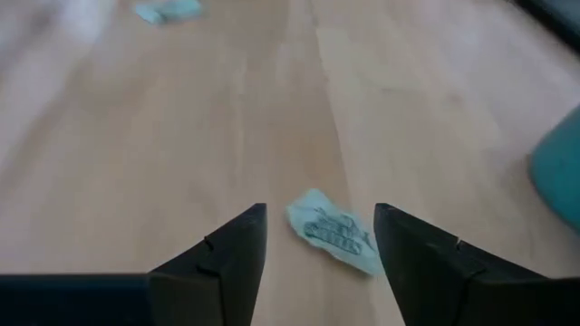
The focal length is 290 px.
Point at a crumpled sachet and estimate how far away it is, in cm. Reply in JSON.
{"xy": [332, 231], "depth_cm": 15.5}
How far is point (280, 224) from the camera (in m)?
0.16
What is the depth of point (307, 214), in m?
0.16
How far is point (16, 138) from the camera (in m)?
0.17
